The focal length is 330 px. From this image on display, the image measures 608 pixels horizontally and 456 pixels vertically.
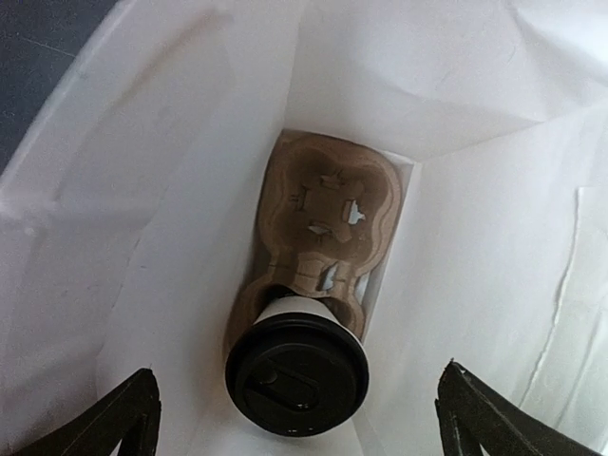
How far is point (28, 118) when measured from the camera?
0.245 m

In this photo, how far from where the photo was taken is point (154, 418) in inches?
3.42

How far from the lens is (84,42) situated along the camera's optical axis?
248mm

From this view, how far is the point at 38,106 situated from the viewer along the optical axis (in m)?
0.245

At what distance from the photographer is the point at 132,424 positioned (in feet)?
0.246

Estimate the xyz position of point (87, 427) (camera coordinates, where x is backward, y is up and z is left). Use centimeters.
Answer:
(-5.6, -4.8, 4.9)

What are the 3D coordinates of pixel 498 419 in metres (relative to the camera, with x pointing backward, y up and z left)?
(-0.059, -0.047, -0.049)

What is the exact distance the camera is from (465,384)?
0.077 m

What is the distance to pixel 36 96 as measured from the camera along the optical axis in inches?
9.61

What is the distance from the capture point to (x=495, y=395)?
68mm

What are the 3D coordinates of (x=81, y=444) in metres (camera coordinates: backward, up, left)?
(-0.051, -0.049, 0.049)

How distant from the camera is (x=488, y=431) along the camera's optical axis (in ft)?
0.204
